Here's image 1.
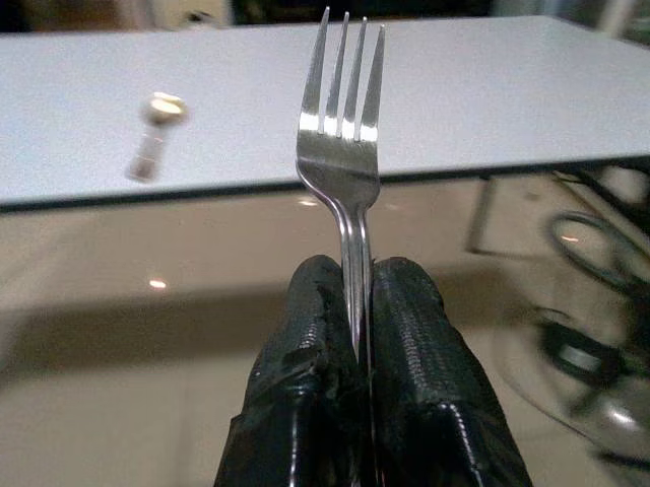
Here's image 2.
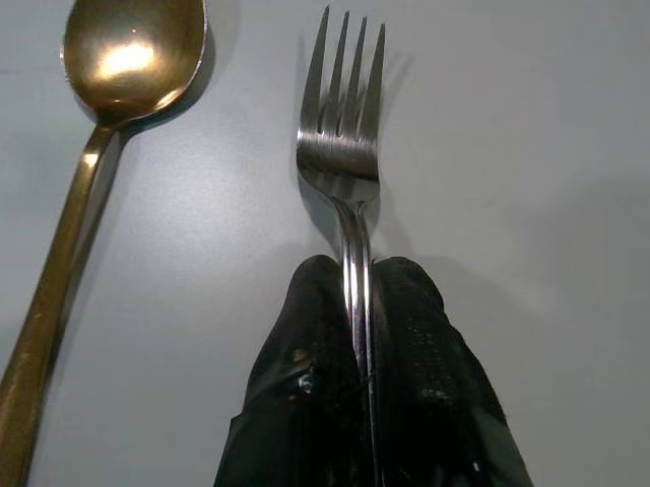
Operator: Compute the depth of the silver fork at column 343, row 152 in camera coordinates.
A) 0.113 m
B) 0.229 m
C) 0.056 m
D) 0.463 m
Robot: A
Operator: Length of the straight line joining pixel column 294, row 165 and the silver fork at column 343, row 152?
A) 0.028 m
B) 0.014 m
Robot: B
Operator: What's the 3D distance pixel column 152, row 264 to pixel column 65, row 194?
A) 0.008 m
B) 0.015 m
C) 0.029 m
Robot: C
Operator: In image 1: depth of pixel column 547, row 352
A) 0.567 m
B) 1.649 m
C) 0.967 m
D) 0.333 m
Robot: C
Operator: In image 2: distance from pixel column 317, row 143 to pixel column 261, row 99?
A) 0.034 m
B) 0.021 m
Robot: B
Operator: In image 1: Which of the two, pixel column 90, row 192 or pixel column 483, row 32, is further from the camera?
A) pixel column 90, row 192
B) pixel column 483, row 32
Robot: B
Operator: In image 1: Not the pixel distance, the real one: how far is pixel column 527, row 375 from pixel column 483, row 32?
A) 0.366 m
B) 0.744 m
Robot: B
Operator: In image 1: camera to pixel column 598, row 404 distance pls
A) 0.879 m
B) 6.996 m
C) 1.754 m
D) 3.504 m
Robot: A
